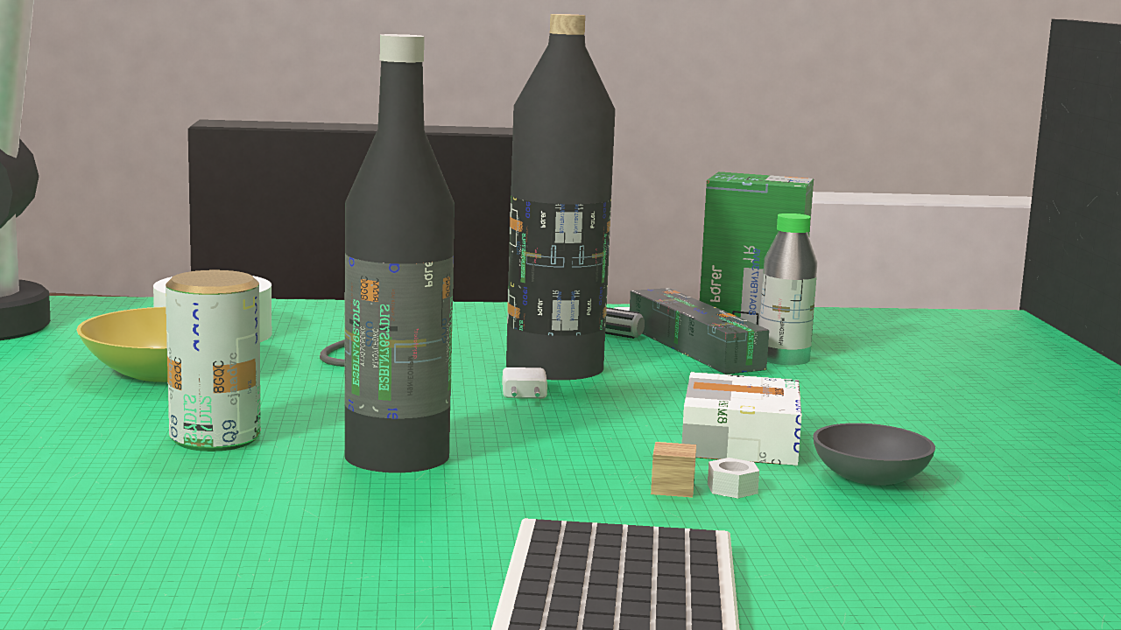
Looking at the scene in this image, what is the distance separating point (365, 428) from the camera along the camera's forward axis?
3.406 feet

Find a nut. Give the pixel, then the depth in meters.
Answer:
[733,478], 1.013 meters

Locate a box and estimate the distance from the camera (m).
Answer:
[743,418], 1.084 m

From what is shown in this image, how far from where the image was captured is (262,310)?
4.508 feet

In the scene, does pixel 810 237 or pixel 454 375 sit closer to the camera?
pixel 454 375

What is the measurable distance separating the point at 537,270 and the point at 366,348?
0.912 feet

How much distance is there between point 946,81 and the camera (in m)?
4.082

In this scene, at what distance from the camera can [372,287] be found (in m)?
1.013

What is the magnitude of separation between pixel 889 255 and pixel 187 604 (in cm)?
189.3

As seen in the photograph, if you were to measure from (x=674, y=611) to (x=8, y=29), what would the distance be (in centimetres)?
86.0

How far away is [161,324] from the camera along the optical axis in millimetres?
1324

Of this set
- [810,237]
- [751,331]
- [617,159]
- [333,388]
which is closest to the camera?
[333,388]

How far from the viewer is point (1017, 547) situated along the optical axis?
947 mm

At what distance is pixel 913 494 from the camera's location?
103.6cm

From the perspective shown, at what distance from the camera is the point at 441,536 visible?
3.046 feet

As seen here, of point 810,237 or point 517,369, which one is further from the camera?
point 810,237

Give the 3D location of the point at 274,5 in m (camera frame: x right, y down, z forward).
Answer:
(-0.798, -0.864, 4.132)

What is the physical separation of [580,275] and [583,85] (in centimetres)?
16.1

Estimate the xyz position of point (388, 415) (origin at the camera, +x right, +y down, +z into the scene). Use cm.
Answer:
(-12.0, 7.0, 103.1)
